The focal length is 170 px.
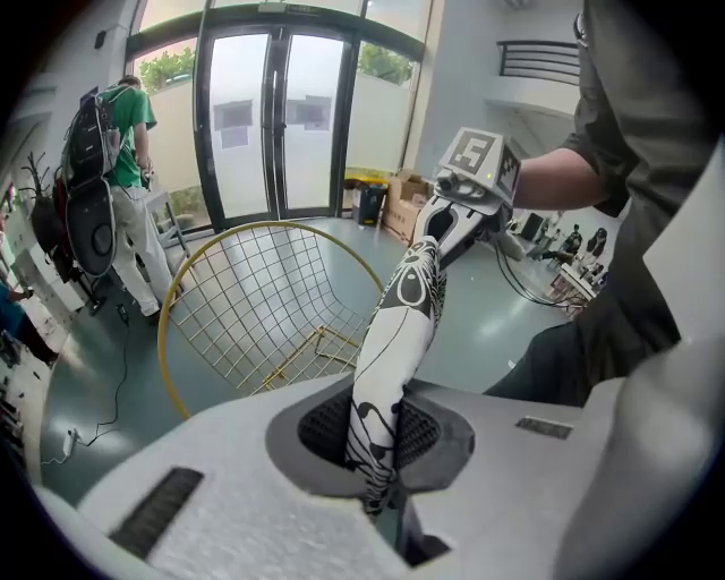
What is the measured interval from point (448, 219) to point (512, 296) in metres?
2.090

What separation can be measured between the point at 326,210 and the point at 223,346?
6.808ft

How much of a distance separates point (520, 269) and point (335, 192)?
11.989 ft

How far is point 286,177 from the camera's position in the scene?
1.768m

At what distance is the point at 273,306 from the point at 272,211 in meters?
1.478

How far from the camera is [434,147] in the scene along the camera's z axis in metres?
1.876

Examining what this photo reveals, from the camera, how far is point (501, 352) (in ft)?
3.394

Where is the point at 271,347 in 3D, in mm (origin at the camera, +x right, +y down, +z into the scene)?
(-584, 361, 970)

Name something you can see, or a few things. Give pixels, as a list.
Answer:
- green shirt [128,150]
- chair [255,305]

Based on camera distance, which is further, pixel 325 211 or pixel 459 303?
pixel 325 211

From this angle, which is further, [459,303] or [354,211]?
[354,211]

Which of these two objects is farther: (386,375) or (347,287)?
(347,287)

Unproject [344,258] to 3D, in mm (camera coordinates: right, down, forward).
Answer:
(-187, -302, 1637)

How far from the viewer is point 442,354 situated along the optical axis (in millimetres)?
1002

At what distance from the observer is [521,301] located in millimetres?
1548

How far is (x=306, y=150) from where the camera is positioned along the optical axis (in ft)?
5.403

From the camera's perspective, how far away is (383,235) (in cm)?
213.1

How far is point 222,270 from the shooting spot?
129.1cm
